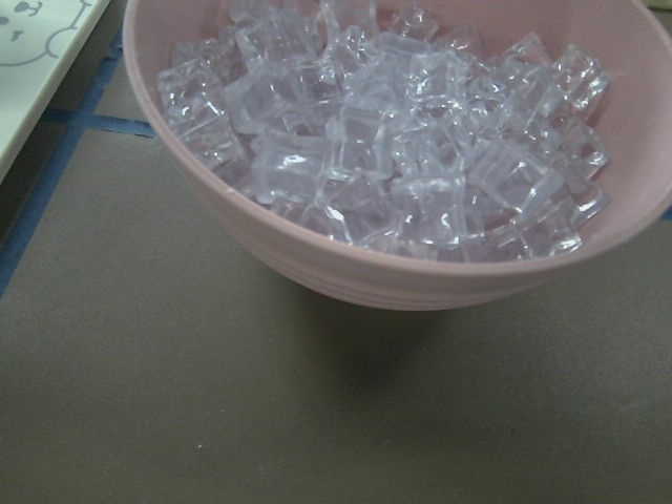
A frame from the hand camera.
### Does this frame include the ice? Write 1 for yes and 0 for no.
1

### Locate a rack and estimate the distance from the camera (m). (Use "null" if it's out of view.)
null

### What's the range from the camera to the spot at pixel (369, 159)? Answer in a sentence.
I'd say 0.185 m.

